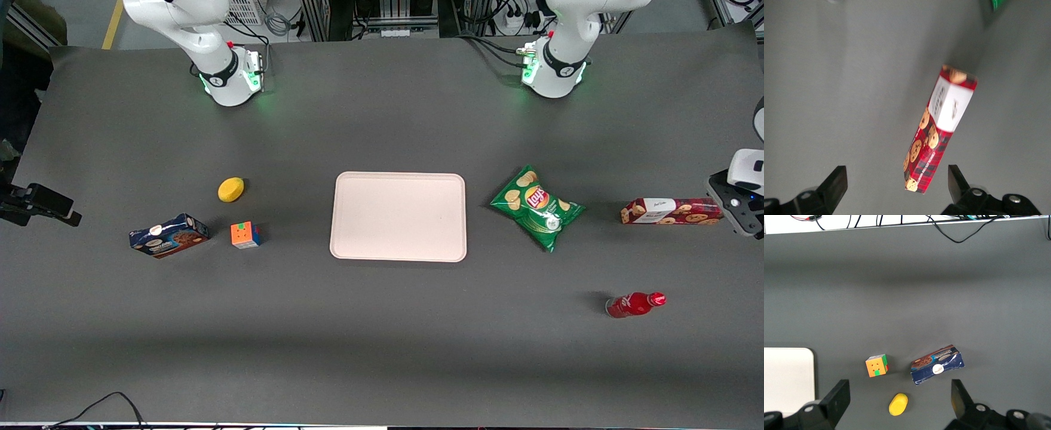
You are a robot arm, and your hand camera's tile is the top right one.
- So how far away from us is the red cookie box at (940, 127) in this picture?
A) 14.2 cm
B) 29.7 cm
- B) 29.7 cm
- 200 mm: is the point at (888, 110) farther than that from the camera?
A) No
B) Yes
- B) Yes
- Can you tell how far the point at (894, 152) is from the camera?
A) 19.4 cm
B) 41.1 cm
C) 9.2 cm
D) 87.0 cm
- B) 41.1 cm
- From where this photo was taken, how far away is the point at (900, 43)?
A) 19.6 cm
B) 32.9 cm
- B) 32.9 cm
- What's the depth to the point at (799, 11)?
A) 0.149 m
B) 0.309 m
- B) 0.309 m
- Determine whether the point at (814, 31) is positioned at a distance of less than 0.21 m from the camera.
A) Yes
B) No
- B) No
